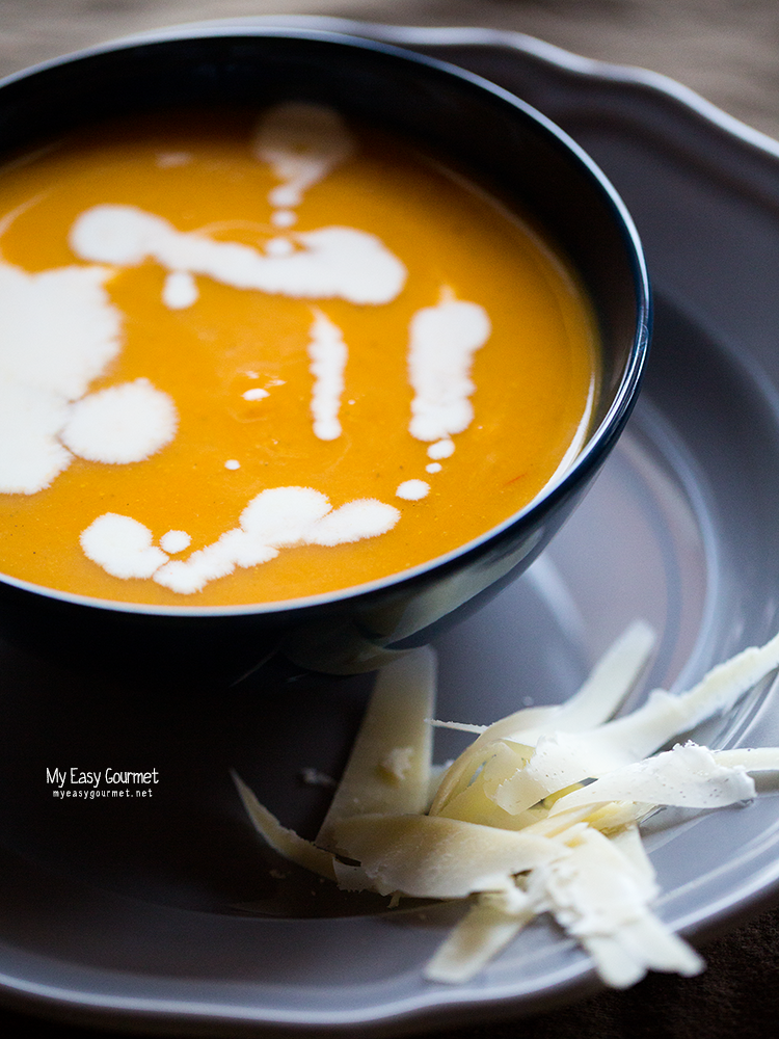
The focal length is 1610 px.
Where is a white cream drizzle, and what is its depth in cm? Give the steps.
Position in the image: (244, 265)
Endpoints: (70, 234), (403, 277)
Apparent size = √((403 - 70)² + (277 - 234)²) = 336 px
Physical size ≈ 6.7 cm
Depth = focal length · physical size / apparent size = 1610 · 6.7 / 336 = 32.1 cm
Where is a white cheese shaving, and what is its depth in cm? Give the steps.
Position in the image: (668, 781)
Endpoints: (554, 804), (778, 763)
Apparent size = √((778 - 554)² + (804 - 763)²) = 228 px
Physical size ≈ 3.5 cm
Depth = focal length · physical size / apparent size = 1610 · 3.5 / 228 = 24.7 cm
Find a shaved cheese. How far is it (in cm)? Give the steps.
Position in the image: (563, 715)
Endpoints: (432, 806), (654, 638)
Apparent size = √((654 - 432)² + (806 - 638)²) = 278 px
Physical size ≈ 4.7 cm
Depth = focal length · physical size / apparent size = 1610 · 4.7 / 278 = 27.2 cm
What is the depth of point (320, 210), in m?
0.335
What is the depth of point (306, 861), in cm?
25.4
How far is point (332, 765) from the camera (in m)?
0.269
